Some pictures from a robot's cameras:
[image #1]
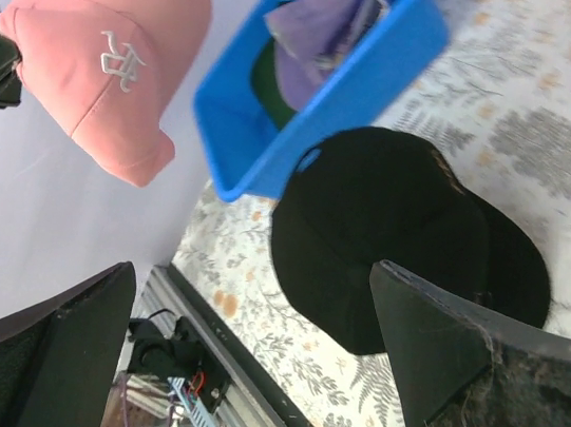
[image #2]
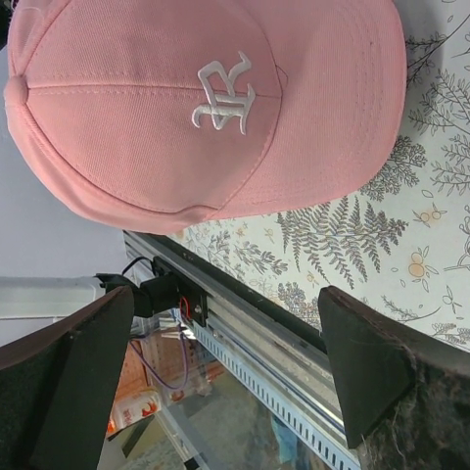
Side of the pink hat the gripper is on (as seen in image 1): right
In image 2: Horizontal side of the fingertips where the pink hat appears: left
